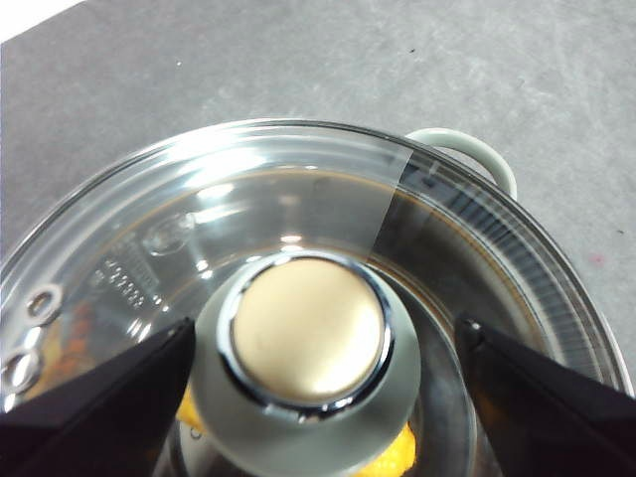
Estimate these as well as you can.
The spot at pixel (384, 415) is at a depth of 5 inches.
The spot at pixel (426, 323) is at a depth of 10 inches.
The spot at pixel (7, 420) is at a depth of 3 inches.
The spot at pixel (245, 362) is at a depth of 5 inches.
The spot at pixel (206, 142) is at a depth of 8 inches.
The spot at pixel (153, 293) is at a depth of 9 inches.
